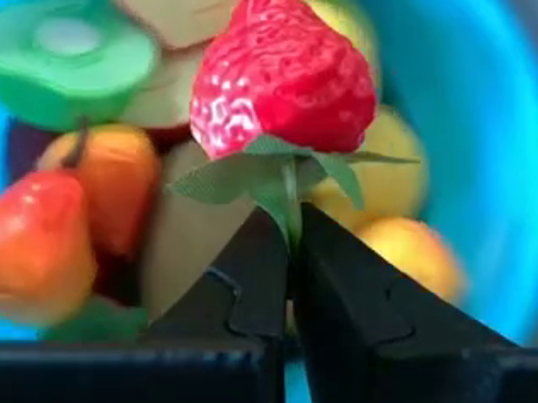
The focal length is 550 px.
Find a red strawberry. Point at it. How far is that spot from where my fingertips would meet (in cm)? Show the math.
Where the fingertips would meet: pixel (284, 237), depth ≈ 11.0 cm
Red strawberry: pixel (285, 84), depth ≈ 9.6 cm
Ahead = object depth - fingertip depth = 9.6 - 11.0 = -1.4 cm
Right of the fingertips ≈ -0.1 cm
Down from the fingertips ≈ -2.9 cm
Total distance = √(ahead² + right² + down²) = √((-1.4)² + (-0.1)² + (-2.9)²) = 3.2 cm
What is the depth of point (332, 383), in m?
0.075
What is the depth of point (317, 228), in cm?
9.2
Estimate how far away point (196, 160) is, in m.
0.153
